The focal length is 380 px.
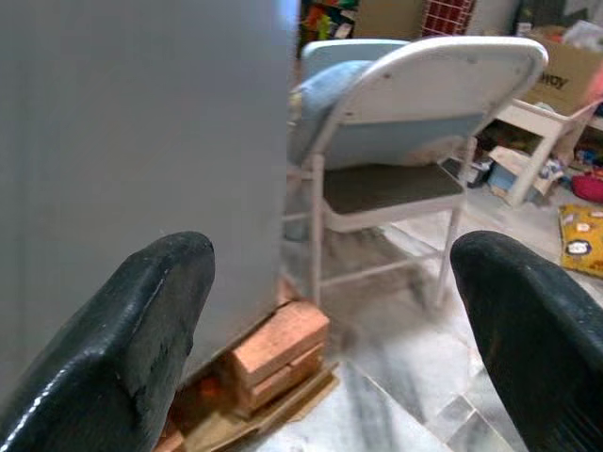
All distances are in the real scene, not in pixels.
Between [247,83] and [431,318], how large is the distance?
2.850ft

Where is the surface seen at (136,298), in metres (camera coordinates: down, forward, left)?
(0.013, 0.064, 0.028)

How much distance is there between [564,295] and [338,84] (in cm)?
61.1

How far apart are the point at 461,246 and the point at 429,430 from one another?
89.6 centimetres

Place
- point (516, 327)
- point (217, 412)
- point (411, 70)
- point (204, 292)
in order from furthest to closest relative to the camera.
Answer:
point (217, 412) > point (411, 70) > point (204, 292) > point (516, 327)

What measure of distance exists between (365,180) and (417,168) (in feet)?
0.53

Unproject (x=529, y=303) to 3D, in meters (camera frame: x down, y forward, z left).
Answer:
(0.015, 0.069, -0.042)

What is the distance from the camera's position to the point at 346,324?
1.02 m

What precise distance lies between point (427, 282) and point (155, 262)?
1.20 meters

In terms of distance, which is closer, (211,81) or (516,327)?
(516,327)

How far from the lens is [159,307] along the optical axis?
0.07 meters

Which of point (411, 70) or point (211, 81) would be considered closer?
point (211, 81)

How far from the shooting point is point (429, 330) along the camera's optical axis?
3.407 feet

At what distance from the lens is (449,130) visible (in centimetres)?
83.8

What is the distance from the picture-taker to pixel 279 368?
0.77 meters

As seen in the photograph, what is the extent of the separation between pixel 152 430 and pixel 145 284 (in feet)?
0.09

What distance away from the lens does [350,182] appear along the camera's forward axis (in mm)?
857

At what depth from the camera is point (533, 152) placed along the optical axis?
1494 millimetres

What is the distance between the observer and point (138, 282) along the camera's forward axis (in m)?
0.07

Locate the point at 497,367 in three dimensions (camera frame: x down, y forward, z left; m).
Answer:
(0.031, 0.080, -0.042)

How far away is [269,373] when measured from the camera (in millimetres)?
747

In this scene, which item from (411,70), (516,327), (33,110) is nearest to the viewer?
(516,327)
